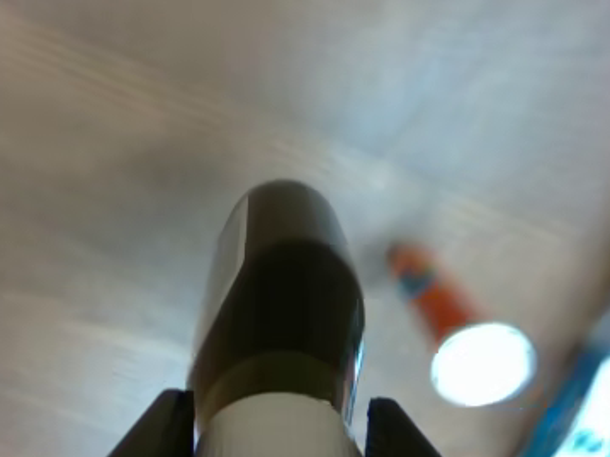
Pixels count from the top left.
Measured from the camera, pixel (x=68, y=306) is 0.366 m away.
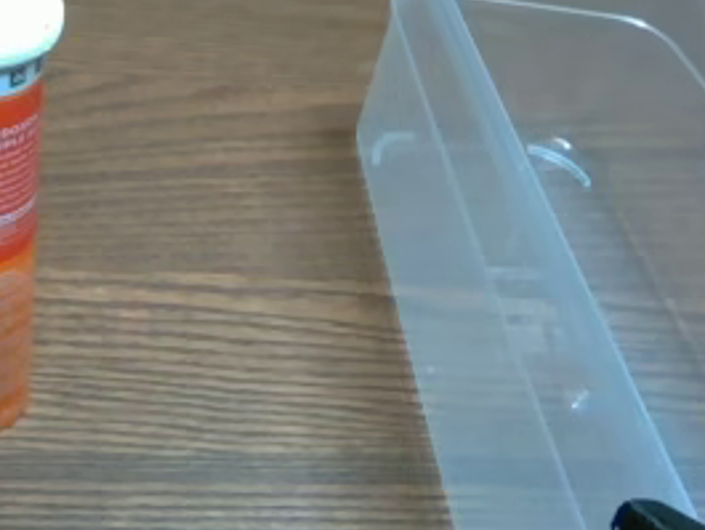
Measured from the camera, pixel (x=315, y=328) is 0.305 m away.
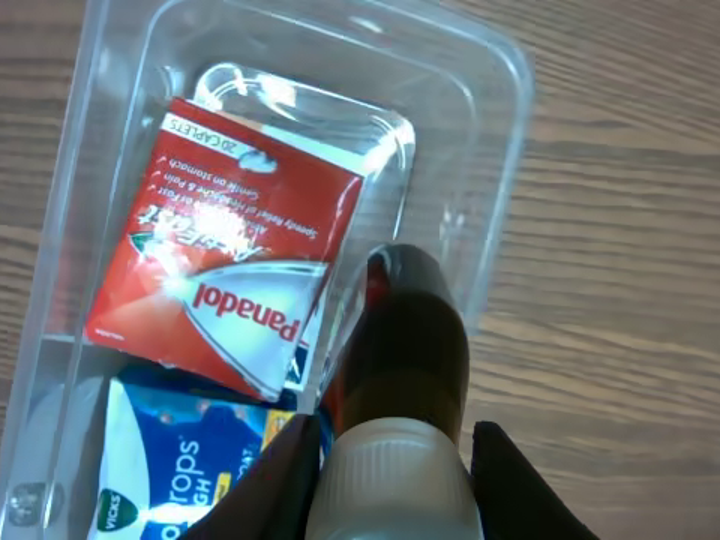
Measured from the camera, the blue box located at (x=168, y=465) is 0.218 m away.
